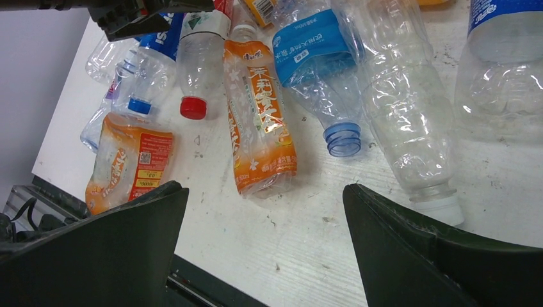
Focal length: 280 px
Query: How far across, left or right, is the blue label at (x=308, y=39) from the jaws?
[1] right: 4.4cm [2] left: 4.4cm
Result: 1
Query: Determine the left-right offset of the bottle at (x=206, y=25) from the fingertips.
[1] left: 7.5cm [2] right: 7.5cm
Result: 1
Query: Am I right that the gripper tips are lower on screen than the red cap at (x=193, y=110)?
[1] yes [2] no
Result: 1
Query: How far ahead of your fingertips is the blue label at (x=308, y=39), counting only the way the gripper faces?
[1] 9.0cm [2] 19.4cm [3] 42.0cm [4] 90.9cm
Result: 2
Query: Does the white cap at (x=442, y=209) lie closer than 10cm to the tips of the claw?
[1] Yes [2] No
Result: 2
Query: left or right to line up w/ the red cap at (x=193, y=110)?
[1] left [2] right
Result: 1
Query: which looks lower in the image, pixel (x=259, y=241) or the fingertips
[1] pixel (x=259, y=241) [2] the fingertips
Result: 1
